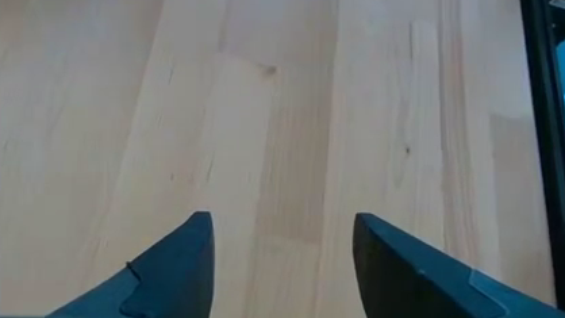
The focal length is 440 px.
Input: If you measured straight from pixel (308, 159) to pixel (49, 2) with a ruler, what would you get?
A) 22.4 centimetres B) 99.4 centimetres C) 47.2 centimetres
Output: A
Input: If you measured straight from pixel (375, 310) to pixel (97, 217) with a ruler, what would you get?
A) 136.6 centimetres B) 21.8 centimetres C) 74.1 centimetres D) 40.2 centimetres
Output: B
Input: If you measured straight from pixel (22, 217) to pixel (61, 99) with a ruler, what would you get?
A) 4.2 centimetres B) 2.1 centimetres C) 16.6 centimetres D) 8.3 centimetres
Output: D
Input: From where the camera stands, is pixel (61, 99) or pixel (375, 310) closer?
A) pixel (61, 99) B) pixel (375, 310)
Output: B
Input: Is pixel (22, 217) more remote from the camera than pixel (308, 159)?
A) No B) Yes
Output: A
Input: Work out how much farther pixel (504, 153) lies from the camera than pixel (97, 217) does.
A) 5.8 centimetres B) 11.7 centimetres
Output: B
Input: Estimate depth: pixel (49, 2).
A) 18.8 centimetres B) 30.8 centimetres
Output: B
